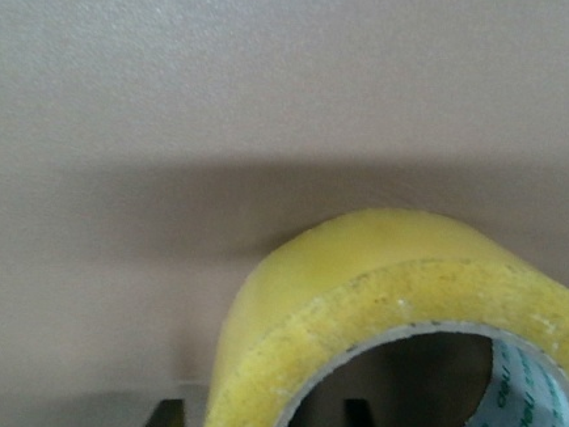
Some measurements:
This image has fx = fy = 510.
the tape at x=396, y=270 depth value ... 0.109 m
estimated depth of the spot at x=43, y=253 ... 0.150 m
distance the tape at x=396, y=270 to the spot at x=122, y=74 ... 0.090 m
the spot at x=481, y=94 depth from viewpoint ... 0.147 m
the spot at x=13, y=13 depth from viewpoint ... 0.135 m
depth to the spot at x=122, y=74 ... 0.140 m
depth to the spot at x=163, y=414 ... 0.146 m
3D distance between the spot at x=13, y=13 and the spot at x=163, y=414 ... 0.117 m
